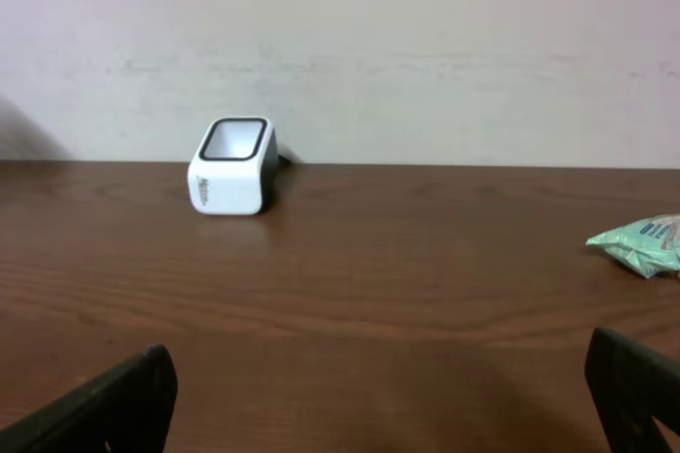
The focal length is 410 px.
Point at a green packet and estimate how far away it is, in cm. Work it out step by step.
Position in the image: (652, 244)
Endpoints: (664, 216), (676, 270)
Span in pixels = sqrt((676 - 664)**2 + (270 - 216)**2) = 55 px
Real span ~ 5.3 cm
Depth = focal length * real span / span in pixels = 410 * 5.3 / 55 = 39.5 cm
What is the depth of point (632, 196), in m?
0.523
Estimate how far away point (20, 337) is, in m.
0.331
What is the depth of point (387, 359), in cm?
30.6
